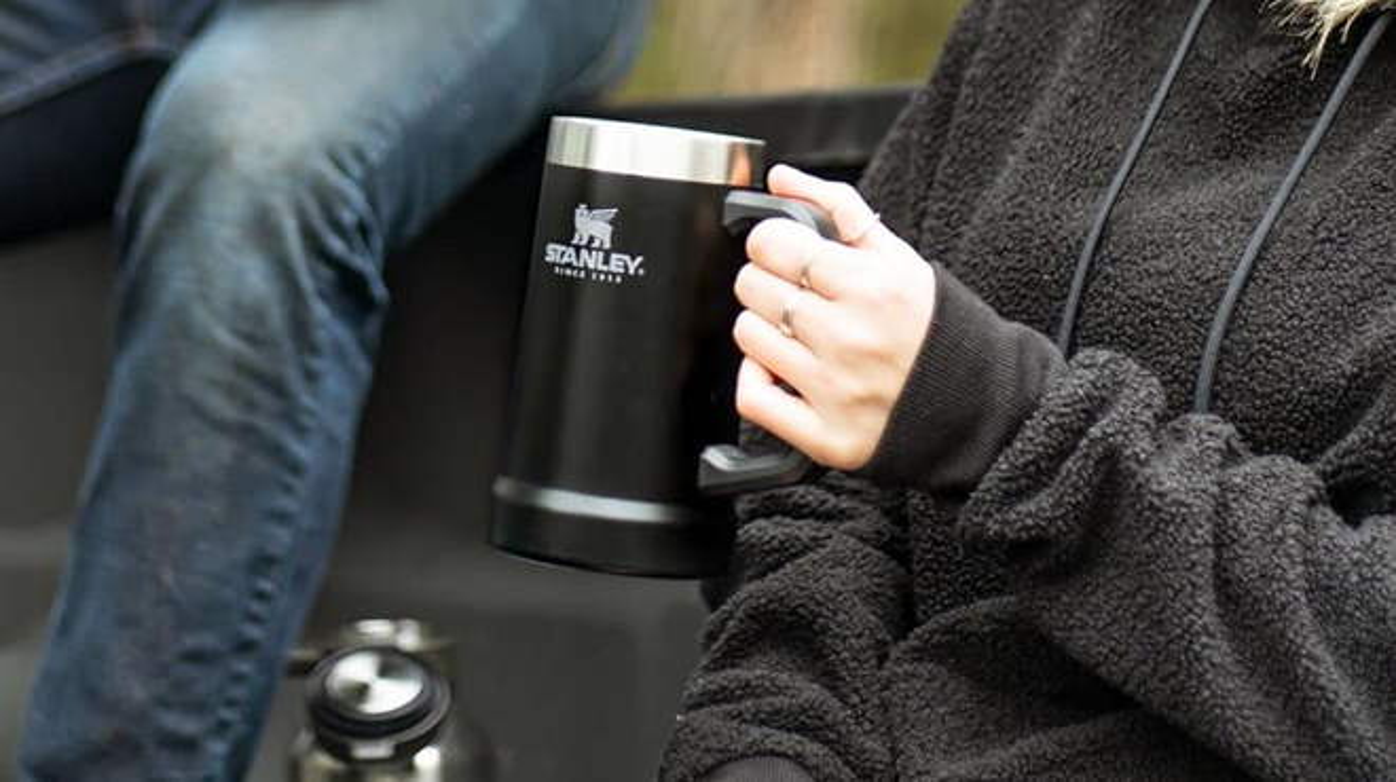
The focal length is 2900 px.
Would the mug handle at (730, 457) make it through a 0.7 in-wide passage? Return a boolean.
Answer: False
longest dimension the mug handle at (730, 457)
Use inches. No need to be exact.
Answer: 4 in
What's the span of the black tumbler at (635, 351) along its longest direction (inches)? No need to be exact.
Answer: 6 in
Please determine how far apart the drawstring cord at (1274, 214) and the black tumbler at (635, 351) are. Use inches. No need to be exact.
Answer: 11 in
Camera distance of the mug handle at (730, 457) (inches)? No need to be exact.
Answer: 42 in
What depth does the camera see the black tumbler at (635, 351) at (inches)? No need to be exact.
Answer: 41 in
